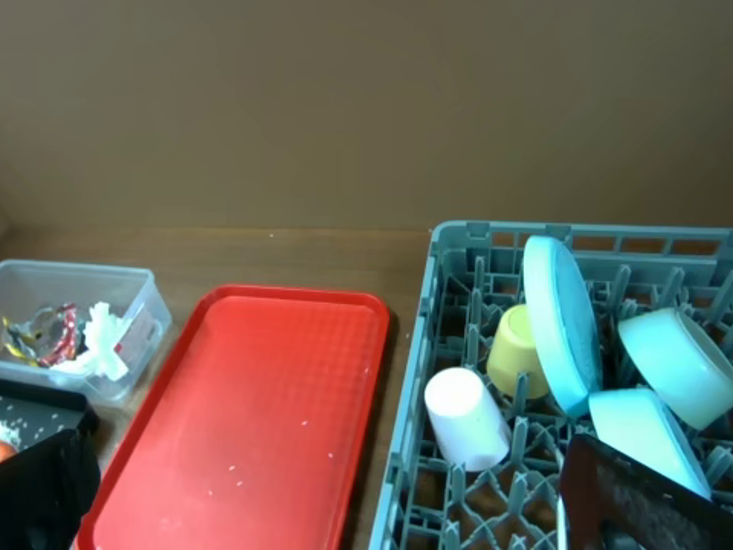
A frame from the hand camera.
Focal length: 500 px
Tell me whether the spot at pixel x=89, y=119 is closer to the camera than the red tray @ x=254, y=399.
a. Yes
b. No
b.

Depth reading at the spot at pixel x=691, y=310?
a. 0.078 m
b. 0.296 m
c. 0.152 m
d. 0.578 m
d.

From this vantage point, how far off is the spot at pixel x=251, y=414?
a. 0.366 m
b. 0.611 m
c. 0.220 m
d. 0.132 m
b.

What distance is the spot at pixel x=209, y=29 from the camera at?
a. 1.336 m
b. 0.634 m
b.

What's the depth of the spot at pixel x=552, y=145 in this frame?
a. 0.181 m
b. 0.668 m
c. 0.348 m
b.

